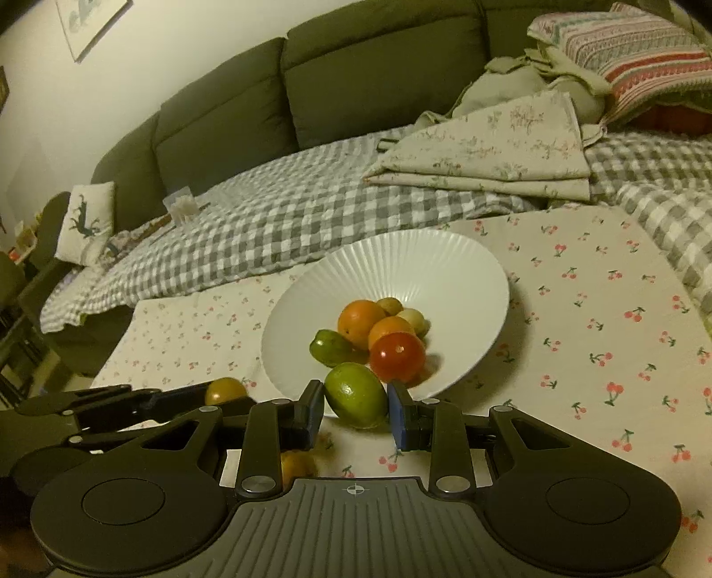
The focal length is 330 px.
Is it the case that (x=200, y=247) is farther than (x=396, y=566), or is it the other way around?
(x=200, y=247)

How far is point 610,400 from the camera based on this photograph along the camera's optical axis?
0.540 feet

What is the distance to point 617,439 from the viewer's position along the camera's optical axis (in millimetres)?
145

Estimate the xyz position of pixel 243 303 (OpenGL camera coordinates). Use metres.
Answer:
(-0.155, 0.006, -0.433)

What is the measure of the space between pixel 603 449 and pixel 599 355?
2.81 inches

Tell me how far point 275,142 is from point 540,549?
40.80 inches

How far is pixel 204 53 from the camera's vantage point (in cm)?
89.9

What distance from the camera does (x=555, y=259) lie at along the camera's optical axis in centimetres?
27.3

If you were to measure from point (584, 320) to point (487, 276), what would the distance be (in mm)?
90

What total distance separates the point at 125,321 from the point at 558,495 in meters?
0.843

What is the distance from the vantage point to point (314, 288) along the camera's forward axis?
0.337m

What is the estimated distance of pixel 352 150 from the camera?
27.27 inches

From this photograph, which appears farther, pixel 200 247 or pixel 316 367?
pixel 200 247

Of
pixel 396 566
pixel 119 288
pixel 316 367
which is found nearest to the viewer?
pixel 396 566

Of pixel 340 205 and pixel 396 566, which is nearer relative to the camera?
pixel 396 566

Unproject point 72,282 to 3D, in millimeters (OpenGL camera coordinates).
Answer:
(-1195, 105, -1010)

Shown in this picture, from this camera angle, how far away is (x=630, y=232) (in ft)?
0.757

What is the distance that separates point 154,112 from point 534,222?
1.519 metres

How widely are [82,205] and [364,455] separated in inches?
61.99

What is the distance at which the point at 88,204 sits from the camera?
1.037 metres

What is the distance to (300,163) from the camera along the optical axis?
0.739 m

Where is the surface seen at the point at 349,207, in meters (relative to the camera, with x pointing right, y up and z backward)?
(-0.010, 0.133, -0.429)

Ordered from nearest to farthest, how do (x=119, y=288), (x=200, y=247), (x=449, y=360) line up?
(x=449, y=360), (x=200, y=247), (x=119, y=288)
